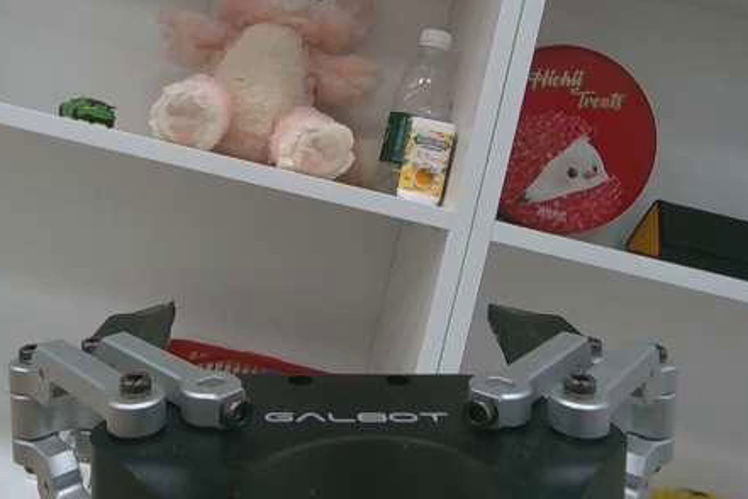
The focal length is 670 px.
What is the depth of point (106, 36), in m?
0.826
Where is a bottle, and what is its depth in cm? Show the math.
Location: (423, 95)
Edge pixels: (394, 105), (447, 121)
Apparent size = sqrt((447 - 394)^2 + (121 - 105)^2) = 55 px
Physical size ≈ 5.8 cm
Distance from the camera = focal length * physical size / apparent size = 670 * 5.8 / 55 = 70.7 cm
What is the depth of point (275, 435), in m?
0.122
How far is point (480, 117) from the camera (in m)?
0.594
